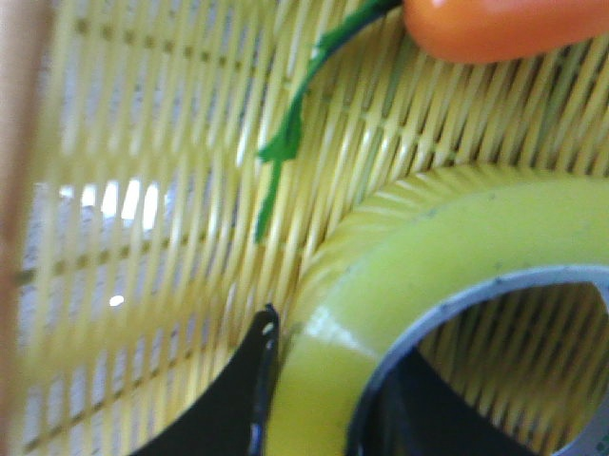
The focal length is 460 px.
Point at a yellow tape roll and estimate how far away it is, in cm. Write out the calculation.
Location: (442, 233)
Opposite edges: (279, 379), (572, 177)
Size in the image = √((572 − 279)² + (379 − 177)²) = 356 px
Actual size ≈ 6.0 cm
Depth = focal length × actual size / size in the image = 460 × 6.0 / 356 = 7.8 cm
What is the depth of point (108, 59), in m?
0.09
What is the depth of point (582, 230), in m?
0.07
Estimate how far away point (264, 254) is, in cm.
14.5
